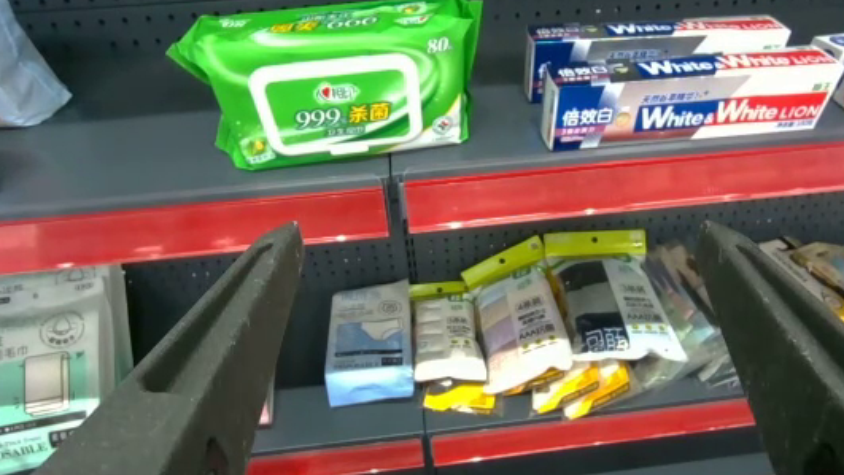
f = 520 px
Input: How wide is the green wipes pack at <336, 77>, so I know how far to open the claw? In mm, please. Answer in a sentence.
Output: The green wipes pack at <336, 77> is approximately 112 mm in width.
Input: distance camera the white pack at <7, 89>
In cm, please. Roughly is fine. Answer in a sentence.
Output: The camera sees the white pack at <7, 89> at a depth of 46 cm.
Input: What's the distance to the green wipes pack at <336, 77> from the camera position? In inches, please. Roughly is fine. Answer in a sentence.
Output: In camera coordinates, the green wipes pack at <336, 77> has a depth of 14 in.
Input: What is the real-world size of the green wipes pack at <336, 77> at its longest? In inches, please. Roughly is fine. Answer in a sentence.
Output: The real-world length of the green wipes pack at <336, 77> comes to approximately 7 in.
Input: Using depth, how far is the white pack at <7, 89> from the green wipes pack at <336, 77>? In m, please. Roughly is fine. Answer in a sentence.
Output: The segment joining the white pack at <7, 89> and the green wipes pack at <336, 77> has a length of 0.33 m.
